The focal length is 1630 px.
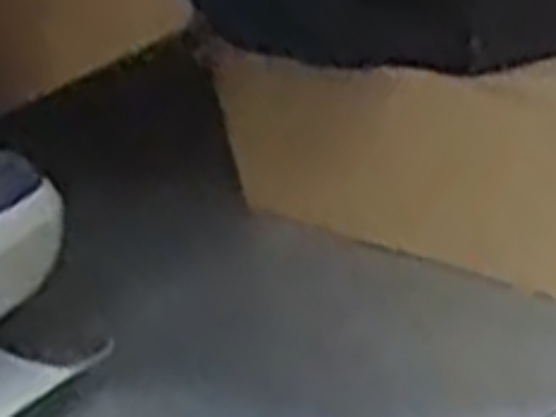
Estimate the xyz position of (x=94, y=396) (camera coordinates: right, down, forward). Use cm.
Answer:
(-7.3, 7.5, 66.9)

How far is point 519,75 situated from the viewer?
2.387 feet

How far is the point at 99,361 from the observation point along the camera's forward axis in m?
0.693

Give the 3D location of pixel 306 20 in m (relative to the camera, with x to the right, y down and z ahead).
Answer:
(0.013, -0.085, 0.732)

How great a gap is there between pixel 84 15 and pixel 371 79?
0.194 m

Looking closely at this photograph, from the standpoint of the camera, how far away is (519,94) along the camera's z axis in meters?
0.732

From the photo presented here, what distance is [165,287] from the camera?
774 mm

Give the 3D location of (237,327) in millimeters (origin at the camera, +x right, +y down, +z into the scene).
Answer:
(-18, 54, 743)

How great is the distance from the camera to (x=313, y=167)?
0.775 m

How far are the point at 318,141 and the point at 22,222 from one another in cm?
15.1

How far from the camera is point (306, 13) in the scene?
0.729 metres

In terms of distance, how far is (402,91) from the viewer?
2.359ft

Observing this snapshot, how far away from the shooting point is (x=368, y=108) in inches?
28.93

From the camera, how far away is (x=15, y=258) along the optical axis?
2.233 feet
